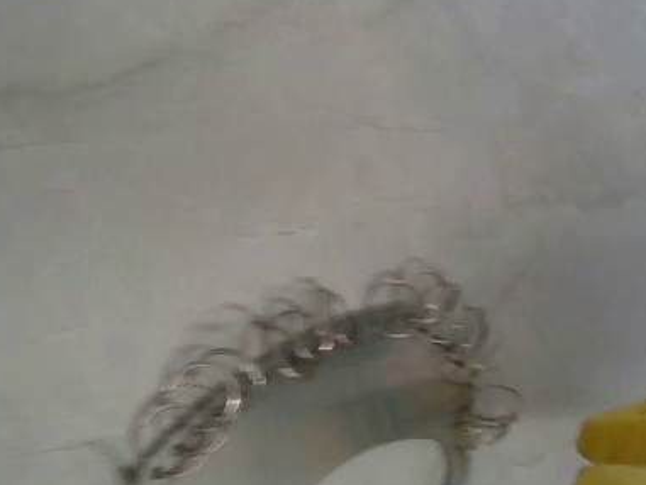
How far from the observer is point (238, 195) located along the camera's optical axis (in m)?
0.237

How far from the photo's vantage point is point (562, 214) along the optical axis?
0.365 m

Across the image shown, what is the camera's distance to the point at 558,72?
1.263 ft

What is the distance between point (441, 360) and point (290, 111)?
124mm

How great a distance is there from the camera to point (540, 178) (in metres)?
0.357

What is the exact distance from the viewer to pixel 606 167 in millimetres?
402

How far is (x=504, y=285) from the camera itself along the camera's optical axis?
12.82 inches

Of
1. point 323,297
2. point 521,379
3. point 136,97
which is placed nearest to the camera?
point 136,97

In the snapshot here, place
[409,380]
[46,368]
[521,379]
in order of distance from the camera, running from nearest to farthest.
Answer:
[46,368]
[409,380]
[521,379]

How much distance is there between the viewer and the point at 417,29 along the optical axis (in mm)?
313

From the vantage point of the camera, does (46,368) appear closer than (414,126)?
Yes

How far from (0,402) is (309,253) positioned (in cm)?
12.0

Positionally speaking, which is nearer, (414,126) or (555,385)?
(414,126)

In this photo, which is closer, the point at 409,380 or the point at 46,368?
the point at 46,368

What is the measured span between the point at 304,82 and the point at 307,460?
5.66 inches

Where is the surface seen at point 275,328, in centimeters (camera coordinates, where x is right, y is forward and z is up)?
(-1.7, 23.8, -3.1)

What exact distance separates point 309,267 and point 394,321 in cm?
4.8

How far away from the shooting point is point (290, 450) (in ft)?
0.772

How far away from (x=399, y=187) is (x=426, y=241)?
0.089 ft

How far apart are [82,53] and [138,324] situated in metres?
0.088

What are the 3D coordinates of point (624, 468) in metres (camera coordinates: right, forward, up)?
(0.039, 0.089, -0.030)

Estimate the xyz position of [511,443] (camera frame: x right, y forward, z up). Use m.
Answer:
(0.086, 0.312, -0.093)

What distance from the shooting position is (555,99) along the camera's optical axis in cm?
37.8
